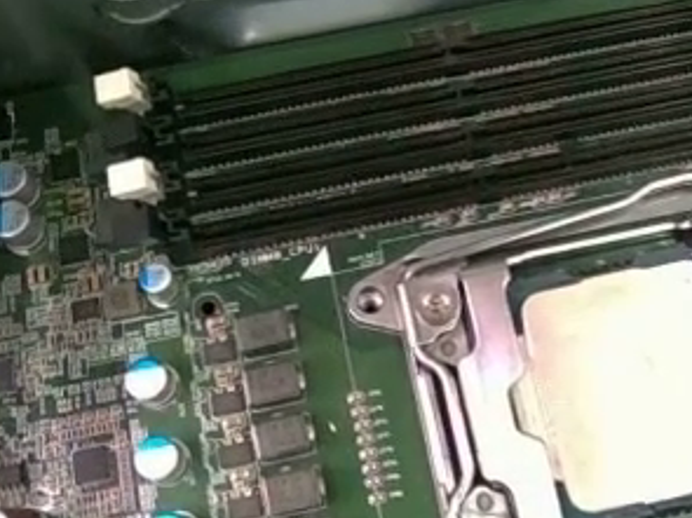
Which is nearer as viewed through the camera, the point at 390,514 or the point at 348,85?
the point at 390,514

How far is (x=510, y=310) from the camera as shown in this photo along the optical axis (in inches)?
7.16

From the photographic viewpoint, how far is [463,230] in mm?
192

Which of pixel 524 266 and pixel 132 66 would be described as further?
pixel 132 66

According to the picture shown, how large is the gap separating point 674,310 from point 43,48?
0.453 feet

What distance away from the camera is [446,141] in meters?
0.20

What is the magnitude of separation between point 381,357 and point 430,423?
0.055 feet

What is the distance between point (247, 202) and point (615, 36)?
0.288ft

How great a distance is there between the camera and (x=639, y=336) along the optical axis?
0.17 meters

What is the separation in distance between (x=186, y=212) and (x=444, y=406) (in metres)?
0.07

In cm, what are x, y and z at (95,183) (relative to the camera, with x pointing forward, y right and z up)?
(20.0, -5.2, 1.6)

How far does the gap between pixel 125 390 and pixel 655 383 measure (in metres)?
0.10

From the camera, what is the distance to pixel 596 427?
171 mm

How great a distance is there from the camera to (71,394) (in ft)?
0.61

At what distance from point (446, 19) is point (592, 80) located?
0.116 feet

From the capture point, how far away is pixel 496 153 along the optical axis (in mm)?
196

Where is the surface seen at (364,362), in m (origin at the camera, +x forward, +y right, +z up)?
(0.185, 0.004, -0.020)

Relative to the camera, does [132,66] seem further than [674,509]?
Yes

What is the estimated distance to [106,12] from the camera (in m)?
0.19

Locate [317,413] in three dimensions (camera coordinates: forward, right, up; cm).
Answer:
(18.3, -0.5, -3.0)

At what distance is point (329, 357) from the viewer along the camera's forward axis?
0.19 metres
